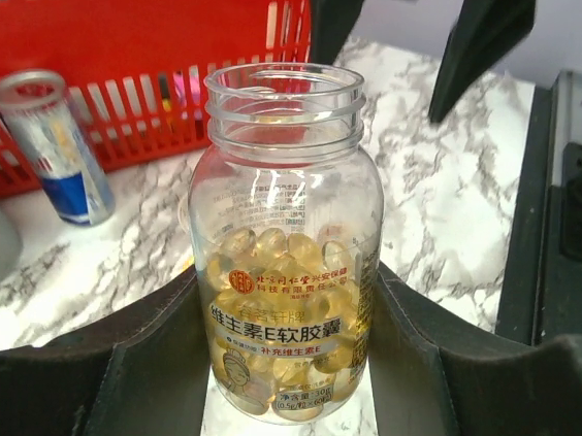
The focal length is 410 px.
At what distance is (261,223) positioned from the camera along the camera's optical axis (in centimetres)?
9.1

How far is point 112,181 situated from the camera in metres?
0.438

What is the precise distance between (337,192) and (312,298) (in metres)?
0.025

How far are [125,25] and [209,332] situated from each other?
0.311 m

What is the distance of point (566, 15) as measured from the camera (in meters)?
0.574

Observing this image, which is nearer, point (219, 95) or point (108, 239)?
point (219, 95)

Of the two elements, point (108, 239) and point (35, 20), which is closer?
point (35, 20)

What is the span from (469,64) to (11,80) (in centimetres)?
32.8

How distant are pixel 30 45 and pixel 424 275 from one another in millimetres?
376

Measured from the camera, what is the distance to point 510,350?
0.212 feet

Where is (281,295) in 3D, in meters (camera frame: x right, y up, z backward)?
(-0.002, -0.018, -0.093)

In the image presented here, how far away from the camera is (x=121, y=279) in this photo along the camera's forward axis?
35.7cm

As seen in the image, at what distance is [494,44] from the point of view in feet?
0.723

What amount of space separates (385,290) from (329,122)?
49 millimetres

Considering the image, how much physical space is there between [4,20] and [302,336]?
33.6 centimetres

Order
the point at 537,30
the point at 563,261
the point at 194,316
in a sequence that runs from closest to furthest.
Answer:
the point at 194,316 < the point at 563,261 < the point at 537,30

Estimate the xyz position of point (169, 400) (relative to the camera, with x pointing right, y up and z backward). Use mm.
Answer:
(-28, -42, -94)

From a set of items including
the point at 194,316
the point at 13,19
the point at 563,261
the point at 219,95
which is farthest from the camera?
the point at 563,261

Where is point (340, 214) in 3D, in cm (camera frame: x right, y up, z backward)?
(1.1, 0.1, -9.2)

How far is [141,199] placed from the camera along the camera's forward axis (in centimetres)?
42.3

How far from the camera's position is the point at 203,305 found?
0.111 metres

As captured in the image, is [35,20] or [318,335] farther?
[35,20]

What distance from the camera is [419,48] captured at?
0.684 m
